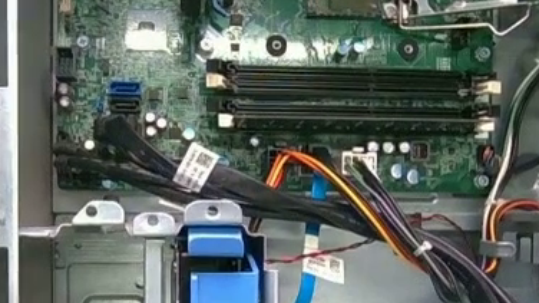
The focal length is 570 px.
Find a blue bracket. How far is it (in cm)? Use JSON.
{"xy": [225, 302], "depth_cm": 17.3}
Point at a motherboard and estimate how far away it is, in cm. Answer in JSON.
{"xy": [231, 12], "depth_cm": 31.2}
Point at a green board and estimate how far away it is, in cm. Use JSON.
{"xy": [126, 32], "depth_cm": 30.8}
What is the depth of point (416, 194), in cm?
32.7
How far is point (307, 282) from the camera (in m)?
0.27
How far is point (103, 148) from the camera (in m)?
0.28
